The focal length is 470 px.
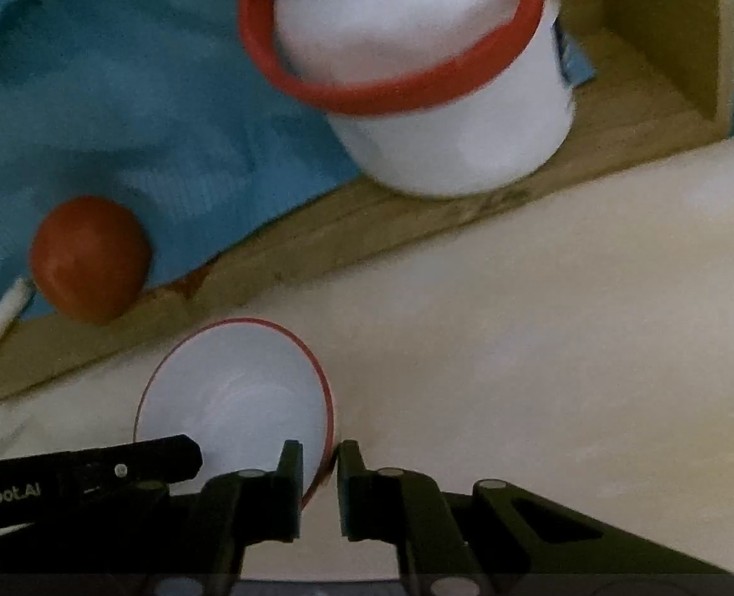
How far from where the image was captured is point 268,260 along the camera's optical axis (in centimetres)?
22.5

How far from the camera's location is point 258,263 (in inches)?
8.91

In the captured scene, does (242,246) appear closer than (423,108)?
No

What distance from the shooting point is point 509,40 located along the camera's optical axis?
0.12m

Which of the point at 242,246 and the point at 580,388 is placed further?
the point at 242,246

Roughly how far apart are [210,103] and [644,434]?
0.863 feet

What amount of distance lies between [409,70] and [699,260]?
0.14 metres

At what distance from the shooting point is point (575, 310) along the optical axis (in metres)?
0.20

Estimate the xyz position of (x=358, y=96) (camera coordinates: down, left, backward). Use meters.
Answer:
(-0.058, 0.001, -0.128)

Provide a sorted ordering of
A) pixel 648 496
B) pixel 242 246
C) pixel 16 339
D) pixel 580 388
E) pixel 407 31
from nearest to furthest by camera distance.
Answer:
pixel 407 31 < pixel 648 496 < pixel 580 388 < pixel 242 246 < pixel 16 339

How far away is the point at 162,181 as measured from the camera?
24.9 centimetres

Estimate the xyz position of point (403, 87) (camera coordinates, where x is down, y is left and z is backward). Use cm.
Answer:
(-5.8, -1.1, -12.2)

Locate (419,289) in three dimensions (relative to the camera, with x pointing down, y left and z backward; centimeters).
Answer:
(-0.4, -2.6, -23.2)

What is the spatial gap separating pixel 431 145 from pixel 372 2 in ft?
0.19

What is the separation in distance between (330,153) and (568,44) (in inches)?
5.50

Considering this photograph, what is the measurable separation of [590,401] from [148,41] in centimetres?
27.2

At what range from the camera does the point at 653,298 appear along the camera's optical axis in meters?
0.18

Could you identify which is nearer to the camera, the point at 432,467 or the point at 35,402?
the point at 432,467

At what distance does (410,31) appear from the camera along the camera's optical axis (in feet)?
0.41

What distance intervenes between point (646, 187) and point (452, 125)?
0.293ft

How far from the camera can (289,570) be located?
19.8cm

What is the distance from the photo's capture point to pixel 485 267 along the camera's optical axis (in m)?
0.21

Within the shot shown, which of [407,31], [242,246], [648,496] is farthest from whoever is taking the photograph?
[242,246]
